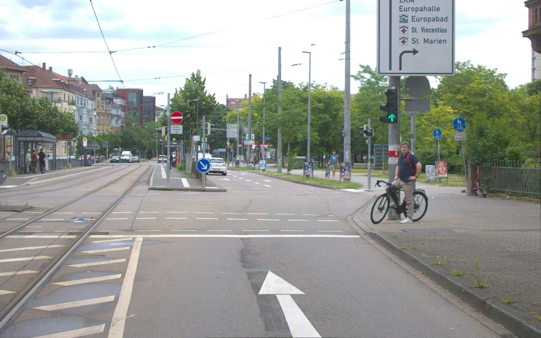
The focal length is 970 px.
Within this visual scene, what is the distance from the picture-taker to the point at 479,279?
10.6m

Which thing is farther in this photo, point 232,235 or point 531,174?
point 531,174

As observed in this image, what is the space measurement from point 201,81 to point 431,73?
38.0m

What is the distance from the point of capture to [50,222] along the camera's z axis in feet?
65.4

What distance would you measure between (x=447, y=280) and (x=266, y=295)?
2.29 meters

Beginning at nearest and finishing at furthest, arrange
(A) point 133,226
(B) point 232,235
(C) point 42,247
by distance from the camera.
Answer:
1. (C) point 42,247
2. (B) point 232,235
3. (A) point 133,226

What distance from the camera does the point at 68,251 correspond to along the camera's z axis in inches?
567

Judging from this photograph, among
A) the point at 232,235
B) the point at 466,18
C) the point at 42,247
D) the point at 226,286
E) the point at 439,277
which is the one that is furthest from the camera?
the point at 466,18

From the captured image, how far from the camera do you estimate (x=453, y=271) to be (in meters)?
11.4

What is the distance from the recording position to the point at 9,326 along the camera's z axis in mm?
8239

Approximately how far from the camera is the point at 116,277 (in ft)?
37.4

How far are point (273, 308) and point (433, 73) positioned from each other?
14.2 metres

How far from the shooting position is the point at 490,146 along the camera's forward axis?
107 feet

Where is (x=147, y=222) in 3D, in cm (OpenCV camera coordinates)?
(-250, 117, 1998)

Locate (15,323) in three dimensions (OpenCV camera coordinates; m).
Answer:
(-2.19, 1.35, 8.33)

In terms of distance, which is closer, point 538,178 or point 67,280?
point 67,280

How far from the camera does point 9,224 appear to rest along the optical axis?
1916cm

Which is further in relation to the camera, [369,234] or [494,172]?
[494,172]

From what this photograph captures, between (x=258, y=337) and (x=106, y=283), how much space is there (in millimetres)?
3405

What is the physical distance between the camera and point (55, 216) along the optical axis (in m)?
22.0

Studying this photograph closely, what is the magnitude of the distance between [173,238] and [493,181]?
752 inches

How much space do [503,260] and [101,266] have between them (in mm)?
5134

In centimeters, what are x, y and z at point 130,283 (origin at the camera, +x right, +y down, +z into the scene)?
(-156, 132, 1086)
